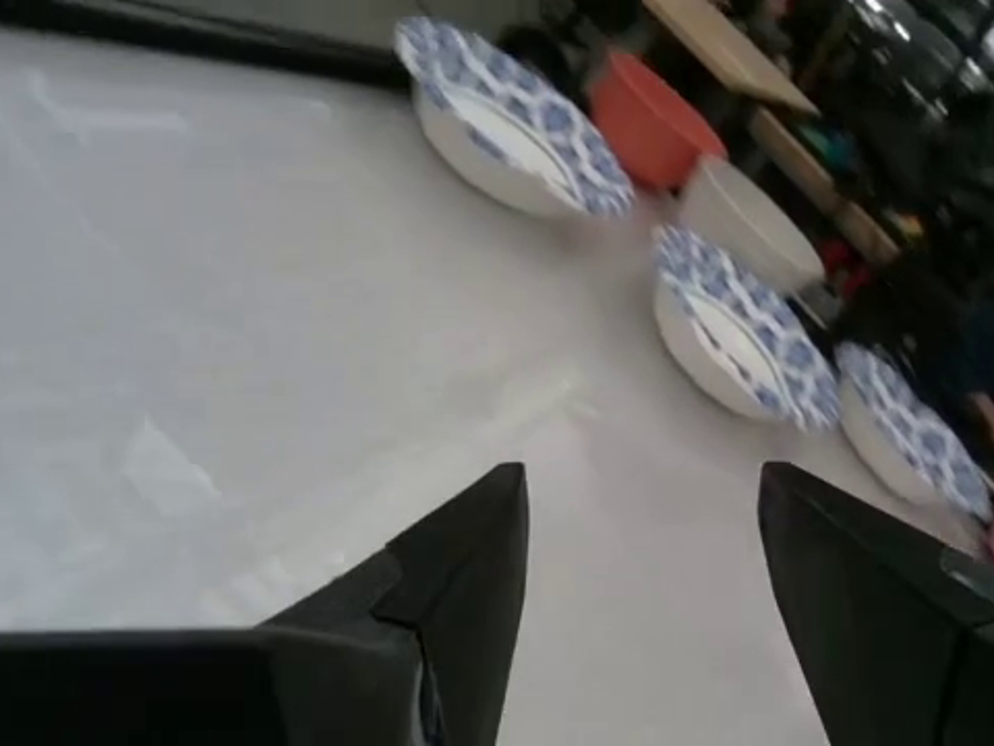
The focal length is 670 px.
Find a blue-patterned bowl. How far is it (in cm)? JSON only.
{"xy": [914, 467], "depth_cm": 53.8}
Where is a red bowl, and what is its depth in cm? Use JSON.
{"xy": [661, 135], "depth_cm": 61.0}
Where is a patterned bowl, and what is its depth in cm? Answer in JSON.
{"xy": [725, 303], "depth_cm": 56.0}
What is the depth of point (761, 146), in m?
1.93
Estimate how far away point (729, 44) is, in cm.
214.0
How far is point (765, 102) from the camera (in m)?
2.09
